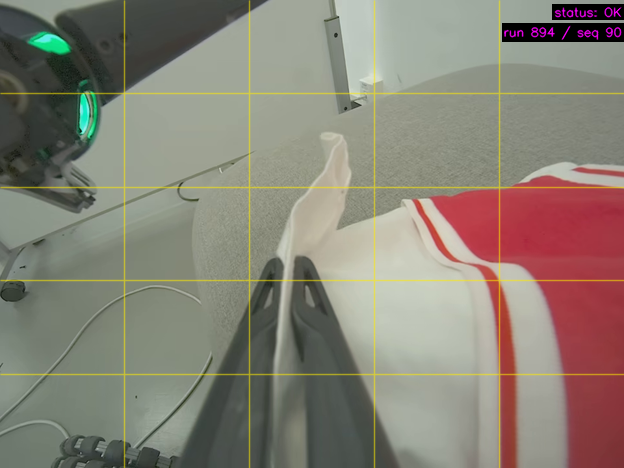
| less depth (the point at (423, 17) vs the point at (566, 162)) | point at (566, 162) |
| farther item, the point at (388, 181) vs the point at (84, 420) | point at (84, 420) |
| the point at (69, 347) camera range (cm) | 65.6 |
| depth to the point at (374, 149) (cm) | 31.9 |
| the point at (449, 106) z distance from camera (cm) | 34.7 |
